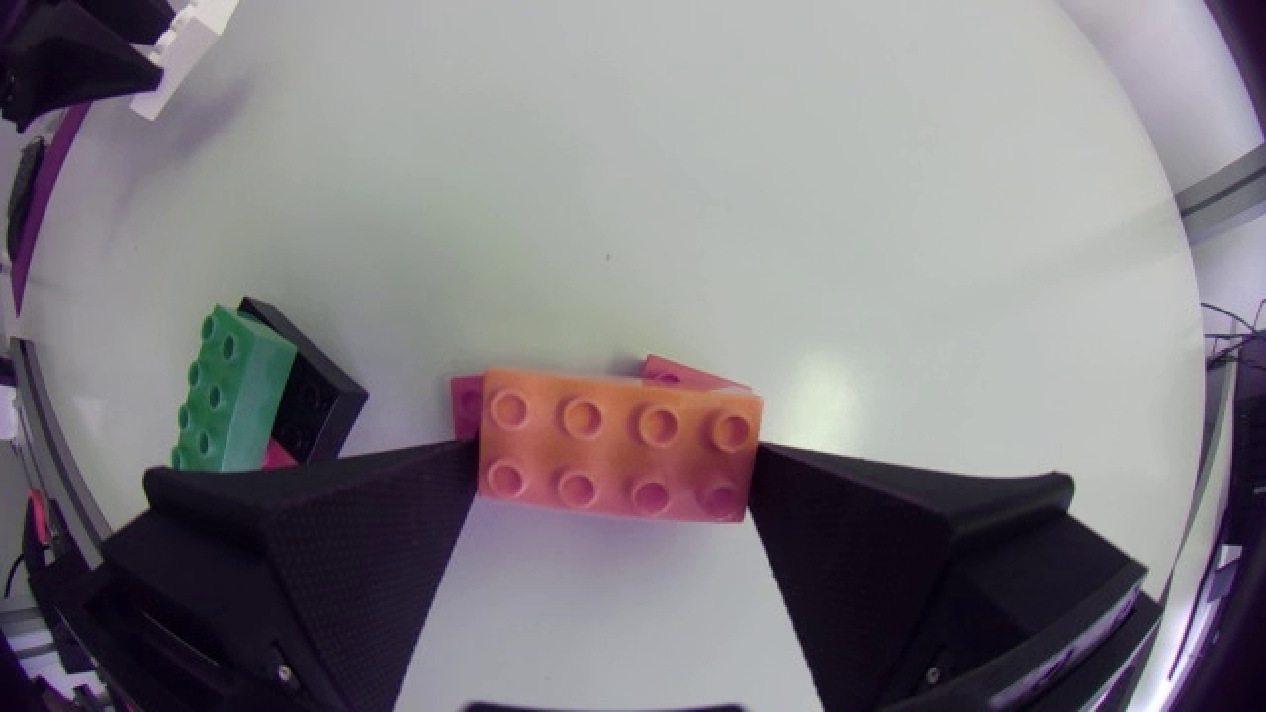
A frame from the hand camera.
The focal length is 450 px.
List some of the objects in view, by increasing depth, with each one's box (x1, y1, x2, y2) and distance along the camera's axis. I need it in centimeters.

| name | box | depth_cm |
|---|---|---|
| pink toy brick | [261, 439, 297, 469] | 11.5 |
| black toy brick | [239, 297, 368, 463] | 11.8 |
| pink toy brick | [449, 376, 483, 439] | 12.1 |
| pink toy brick | [641, 354, 750, 392] | 13.4 |

